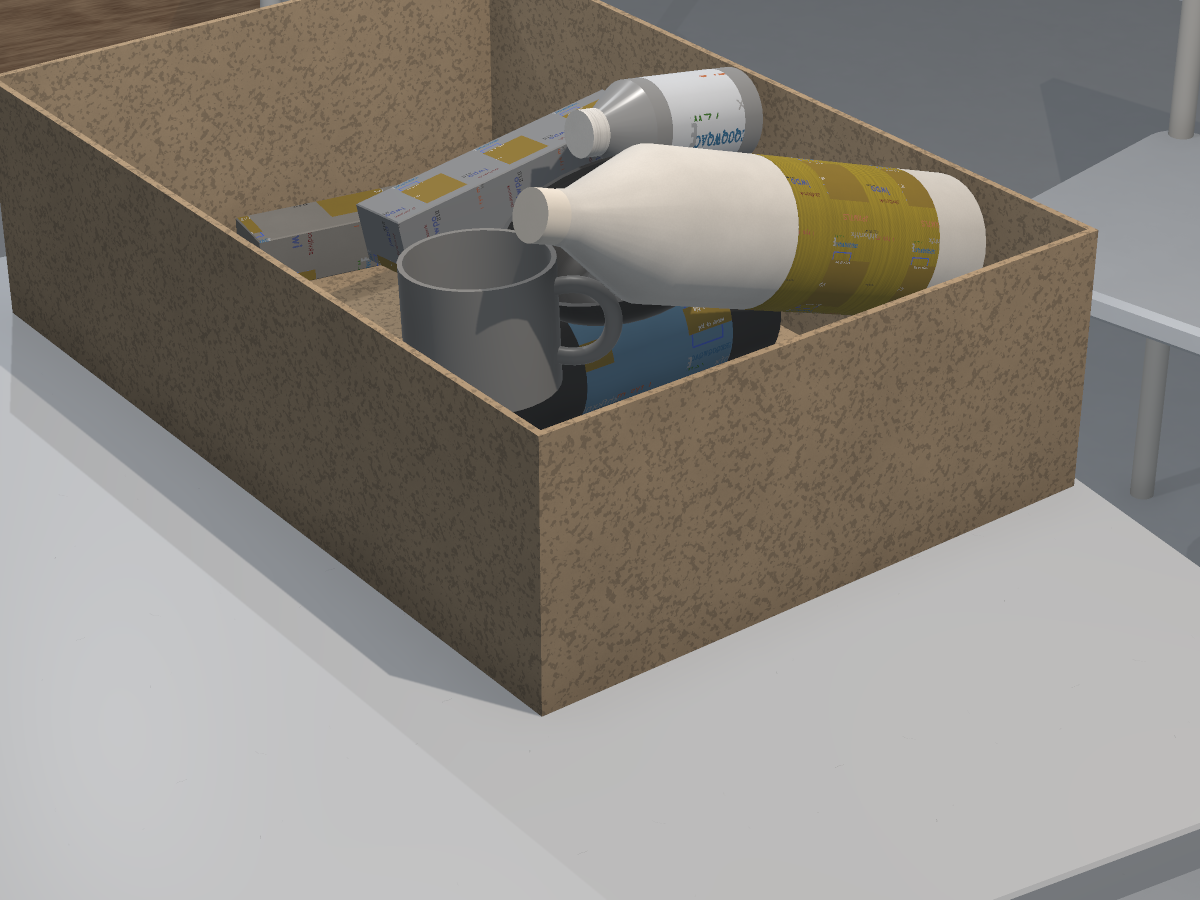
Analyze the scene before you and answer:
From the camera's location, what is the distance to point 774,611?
1.590 m

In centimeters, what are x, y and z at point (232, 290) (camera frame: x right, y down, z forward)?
(-21.3, -9.2, 164.5)

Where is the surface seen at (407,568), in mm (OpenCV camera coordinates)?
(-107, 66, 1576)

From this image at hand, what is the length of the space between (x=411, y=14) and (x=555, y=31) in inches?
4.14

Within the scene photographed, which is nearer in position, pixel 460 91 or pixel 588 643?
pixel 588 643

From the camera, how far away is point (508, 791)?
1.447 m

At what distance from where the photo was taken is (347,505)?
5.285 feet

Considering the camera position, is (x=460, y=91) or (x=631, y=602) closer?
(x=631, y=602)

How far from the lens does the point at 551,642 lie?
1.487 metres

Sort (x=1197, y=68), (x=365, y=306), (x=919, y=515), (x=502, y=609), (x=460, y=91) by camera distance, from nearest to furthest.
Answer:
(x=502, y=609)
(x=919, y=515)
(x=365, y=306)
(x=460, y=91)
(x=1197, y=68)

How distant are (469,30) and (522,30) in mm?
45

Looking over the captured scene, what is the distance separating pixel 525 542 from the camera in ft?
4.803

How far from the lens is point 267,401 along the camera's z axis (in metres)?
1.652

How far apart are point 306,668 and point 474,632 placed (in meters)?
0.094

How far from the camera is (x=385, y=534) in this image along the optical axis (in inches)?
62.39

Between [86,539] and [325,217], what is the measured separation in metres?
0.380

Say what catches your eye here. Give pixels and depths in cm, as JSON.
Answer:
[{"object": "mug", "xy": [496, 321], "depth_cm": 155.2}]

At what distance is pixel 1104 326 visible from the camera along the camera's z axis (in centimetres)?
375.2
